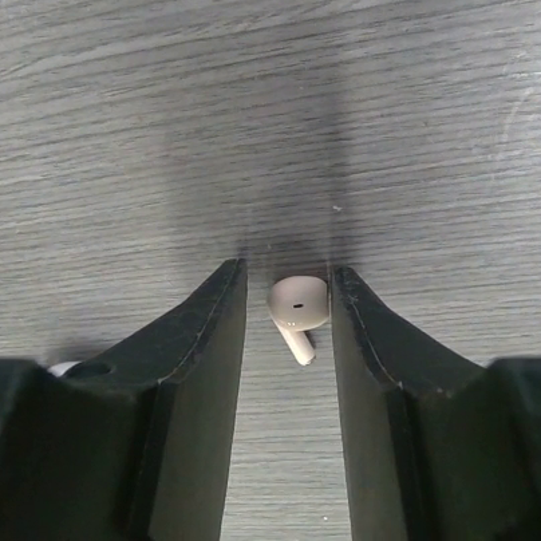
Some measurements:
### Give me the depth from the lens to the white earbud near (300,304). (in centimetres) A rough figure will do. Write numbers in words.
Fifteen centimetres.

